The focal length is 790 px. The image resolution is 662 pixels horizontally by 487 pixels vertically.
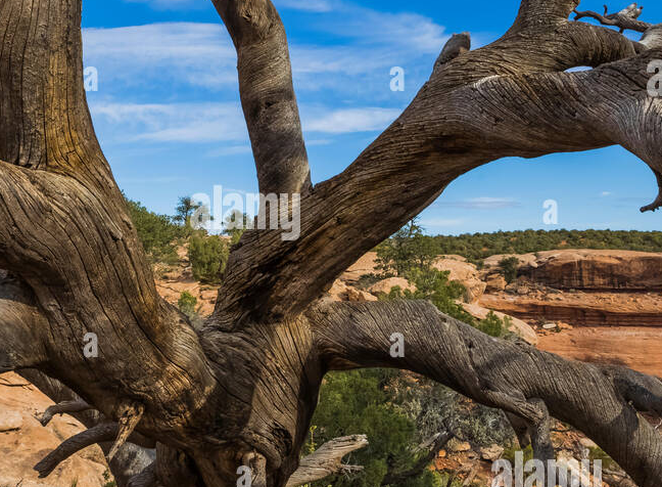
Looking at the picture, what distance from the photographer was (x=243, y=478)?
3.66 meters

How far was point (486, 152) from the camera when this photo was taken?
10.5ft

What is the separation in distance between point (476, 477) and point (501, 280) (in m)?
26.9

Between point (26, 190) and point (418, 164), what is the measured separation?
1546mm

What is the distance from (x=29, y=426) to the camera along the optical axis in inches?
442

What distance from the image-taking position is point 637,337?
1179 inches

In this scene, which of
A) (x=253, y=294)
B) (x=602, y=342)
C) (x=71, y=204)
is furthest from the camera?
(x=602, y=342)

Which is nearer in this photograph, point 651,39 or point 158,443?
point 651,39

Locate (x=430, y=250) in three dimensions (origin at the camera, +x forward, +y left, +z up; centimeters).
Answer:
(2311, -280, -20)

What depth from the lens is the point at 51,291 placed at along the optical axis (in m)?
2.90

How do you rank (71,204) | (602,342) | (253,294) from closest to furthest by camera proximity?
1. (71,204)
2. (253,294)
3. (602,342)

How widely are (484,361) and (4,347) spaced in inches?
81.1

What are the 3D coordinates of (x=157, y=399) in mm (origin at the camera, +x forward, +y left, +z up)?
(3253, 732, -658)

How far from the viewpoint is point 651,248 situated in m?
41.6

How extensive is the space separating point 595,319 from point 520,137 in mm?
31877

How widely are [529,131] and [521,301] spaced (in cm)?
3303

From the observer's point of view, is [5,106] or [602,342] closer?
[5,106]

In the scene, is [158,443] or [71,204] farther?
[158,443]

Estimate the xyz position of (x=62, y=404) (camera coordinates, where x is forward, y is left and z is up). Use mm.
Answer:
(3785, 1334, -801)

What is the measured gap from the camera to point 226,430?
355 centimetres

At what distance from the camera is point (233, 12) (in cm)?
410

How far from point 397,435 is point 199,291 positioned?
11006mm

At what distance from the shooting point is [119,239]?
3.01m
